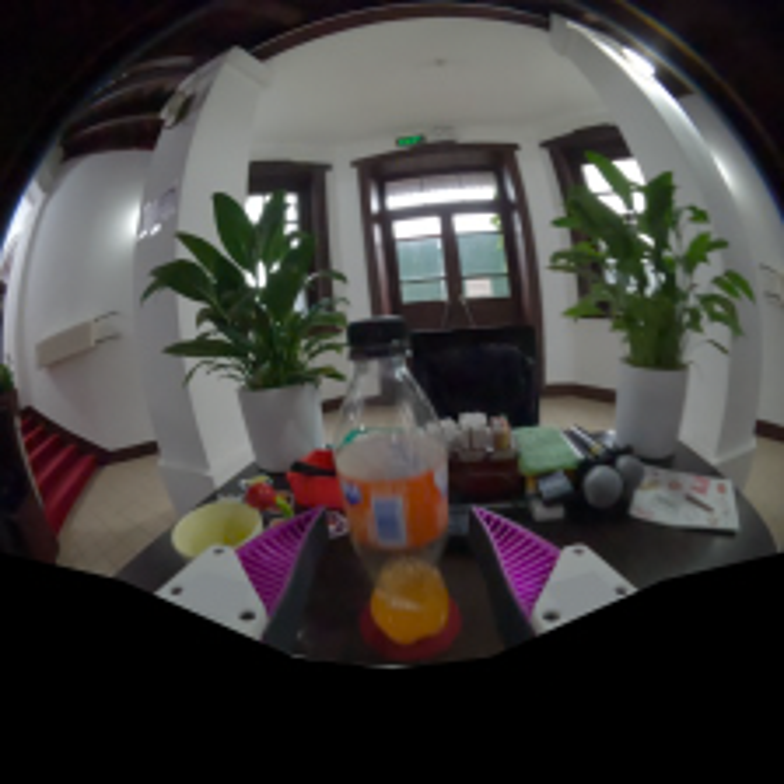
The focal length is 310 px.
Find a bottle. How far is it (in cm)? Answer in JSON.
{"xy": [390, 446], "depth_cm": 13.9}
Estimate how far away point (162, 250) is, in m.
0.90
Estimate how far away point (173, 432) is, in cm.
111.1
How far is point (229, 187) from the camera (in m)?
1.11
